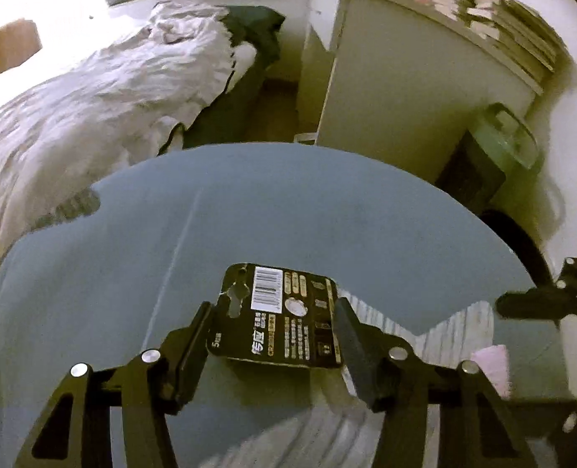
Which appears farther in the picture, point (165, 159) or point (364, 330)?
point (165, 159)

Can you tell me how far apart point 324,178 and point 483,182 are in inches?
18.28

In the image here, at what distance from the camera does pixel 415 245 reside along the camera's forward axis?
0.176m

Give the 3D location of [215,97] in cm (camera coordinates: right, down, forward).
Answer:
(-18.2, -35.1, 57.5)

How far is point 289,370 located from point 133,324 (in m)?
0.084

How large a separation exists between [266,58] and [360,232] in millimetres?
1322

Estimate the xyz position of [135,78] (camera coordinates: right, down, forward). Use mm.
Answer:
(-329, -348, 413)

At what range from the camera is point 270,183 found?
185 mm

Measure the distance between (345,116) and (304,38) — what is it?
1184 mm

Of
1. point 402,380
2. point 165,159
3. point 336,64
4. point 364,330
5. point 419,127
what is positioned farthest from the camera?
point 419,127

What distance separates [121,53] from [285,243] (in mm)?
1356

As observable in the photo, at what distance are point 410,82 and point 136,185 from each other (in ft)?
1.836

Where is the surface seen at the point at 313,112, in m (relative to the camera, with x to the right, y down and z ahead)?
(0.127, -0.604, 1.175)

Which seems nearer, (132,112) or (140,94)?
(132,112)

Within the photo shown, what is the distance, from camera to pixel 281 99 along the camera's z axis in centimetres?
144.2

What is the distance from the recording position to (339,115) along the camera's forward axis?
1.787 ft

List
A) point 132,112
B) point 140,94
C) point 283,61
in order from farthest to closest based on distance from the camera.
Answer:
point 283,61 > point 140,94 > point 132,112

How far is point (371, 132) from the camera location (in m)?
0.566

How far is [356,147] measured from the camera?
607mm

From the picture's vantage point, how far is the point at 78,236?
0.418 feet

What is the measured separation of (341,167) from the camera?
0.211 meters

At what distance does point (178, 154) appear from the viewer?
187mm

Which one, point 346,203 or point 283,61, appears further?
point 283,61
